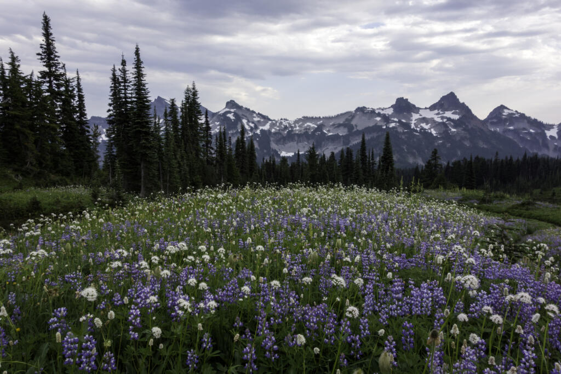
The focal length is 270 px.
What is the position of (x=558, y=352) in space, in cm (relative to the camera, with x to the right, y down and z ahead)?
(332, 197, 319)

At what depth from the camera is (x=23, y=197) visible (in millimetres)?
25484

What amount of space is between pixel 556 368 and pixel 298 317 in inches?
107

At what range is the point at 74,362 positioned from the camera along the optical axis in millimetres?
2703

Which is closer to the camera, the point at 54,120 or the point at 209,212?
the point at 209,212

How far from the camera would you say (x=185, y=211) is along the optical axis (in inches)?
456

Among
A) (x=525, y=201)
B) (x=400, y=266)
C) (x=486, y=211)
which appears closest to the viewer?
(x=400, y=266)

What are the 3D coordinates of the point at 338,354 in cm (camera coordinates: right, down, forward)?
(64, 186, 296)

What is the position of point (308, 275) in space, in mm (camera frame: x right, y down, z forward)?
(552, 1772, 5328)

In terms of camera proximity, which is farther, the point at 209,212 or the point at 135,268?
the point at 209,212

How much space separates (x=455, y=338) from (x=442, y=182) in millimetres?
79236

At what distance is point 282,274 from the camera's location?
5.47 m

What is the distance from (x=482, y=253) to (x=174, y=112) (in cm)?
6318

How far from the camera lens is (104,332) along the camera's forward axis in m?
3.40

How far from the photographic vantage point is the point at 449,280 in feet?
12.9

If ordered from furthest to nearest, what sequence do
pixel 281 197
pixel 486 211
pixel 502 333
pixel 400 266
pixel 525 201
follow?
pixel 525 201
pixel 486 211
pixel 281 197
pixel 400 266
pixel 502 333

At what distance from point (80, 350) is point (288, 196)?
11.0 metres

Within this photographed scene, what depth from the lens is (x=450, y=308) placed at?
4.08m

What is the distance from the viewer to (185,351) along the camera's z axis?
320cm

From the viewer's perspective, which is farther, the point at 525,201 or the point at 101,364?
the point at 525,201

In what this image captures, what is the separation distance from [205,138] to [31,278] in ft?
222

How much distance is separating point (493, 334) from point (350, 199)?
10124 mm

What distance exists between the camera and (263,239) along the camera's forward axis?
7.14 metres
